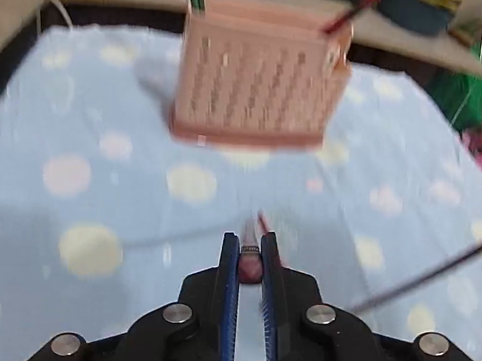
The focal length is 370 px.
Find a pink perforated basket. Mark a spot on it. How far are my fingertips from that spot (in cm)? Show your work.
Where the fingertips would meet: pixel (248, 242), depth ≈ 13.1 cm
Pink perforated basket: pixel (263, 77), depth ≈ 36.0 cm
Ahead = object depth − fingertip depth = 36.0 − 13.1 = 22.9 cm
Right of the fingertips ≈ 1.4 cm
Down from the fingertips ≈ -10.5 cm
Total distance = √(ahead² + right² + down²) = √(22.9² + 1.4² + (-10.5)²) = 25.2 cm
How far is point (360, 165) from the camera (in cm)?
43.7
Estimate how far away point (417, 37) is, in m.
0.84
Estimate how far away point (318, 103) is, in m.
0.40
